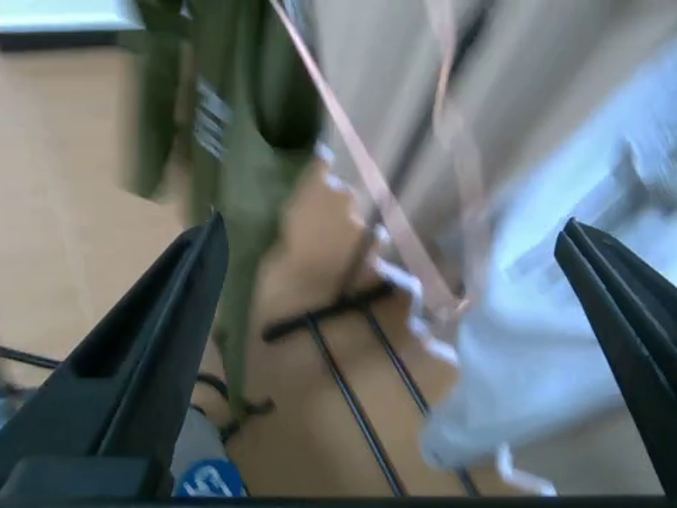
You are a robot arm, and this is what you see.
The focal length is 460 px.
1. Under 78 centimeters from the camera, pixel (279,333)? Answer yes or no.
No
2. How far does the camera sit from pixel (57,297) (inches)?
46.1
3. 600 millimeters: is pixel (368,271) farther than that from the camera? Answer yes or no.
Yes
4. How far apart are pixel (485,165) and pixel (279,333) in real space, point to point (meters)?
0.670
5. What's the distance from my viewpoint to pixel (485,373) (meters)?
0.575
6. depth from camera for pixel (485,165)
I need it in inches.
39.8
